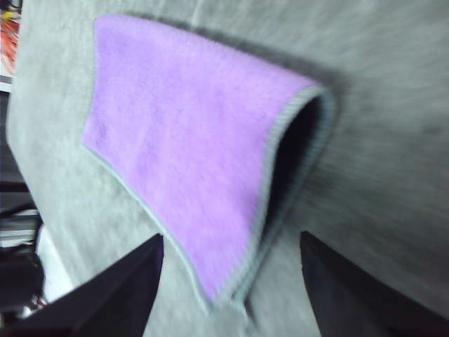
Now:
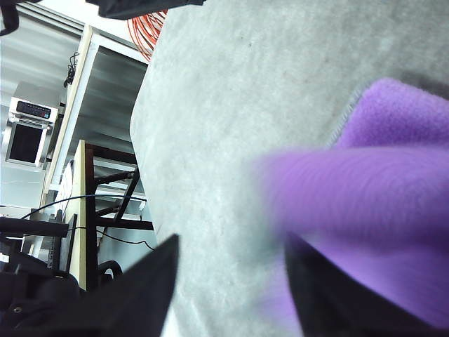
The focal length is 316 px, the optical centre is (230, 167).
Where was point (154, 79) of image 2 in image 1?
[18, 87]
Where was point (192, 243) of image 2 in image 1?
[57, 187]
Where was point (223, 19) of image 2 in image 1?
[52, 20]
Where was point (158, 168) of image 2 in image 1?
[30, 153]
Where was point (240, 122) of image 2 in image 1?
[69, 85]
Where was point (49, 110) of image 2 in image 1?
out of view
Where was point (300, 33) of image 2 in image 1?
[87, 13]
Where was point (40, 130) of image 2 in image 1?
out of view
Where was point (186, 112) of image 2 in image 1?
[40, 98]
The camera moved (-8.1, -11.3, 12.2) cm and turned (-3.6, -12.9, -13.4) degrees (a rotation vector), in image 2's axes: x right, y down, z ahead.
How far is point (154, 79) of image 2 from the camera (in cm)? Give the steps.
Same point in image 1: (18, 87)
Lens distortion: small
Corrected for the turn = (18, 87) rotated by (3.6, 12.9, 13.4) degrees = (129, 40)
Parallax in y = 40 − 79 = -39 px
Pixels from centre = 40 − 167 = -127 px
Depth = (focal length × move down − pixels from centre × move ahead) / parallax = (316 × (-11.3) − (-127) × 12.2) / (-39) = (-3570.8 − (-1549.4)) / (-39) = -2021.4 / (-39) = 51.8 cm
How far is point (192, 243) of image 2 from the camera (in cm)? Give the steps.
Same point in image 1: (57, 187)
Lens distortion: small
Corrected for the turn = (57, 187) rotated by (3.6, 12.9, 13.4) degrees = (142, 137)
Parallax in y = 137 − 243 = -106 px
Pixels from centre = 137 − 167 = -30 px
Depth = (focal length × move down − pixels from centre × move ahead) / parallax = (316 × (-11.3) − (-30) × 12.2) / (-106) = (-3570.8 − (-366)) / (-106) = -3204.8 / (-106) = 30.2 cm
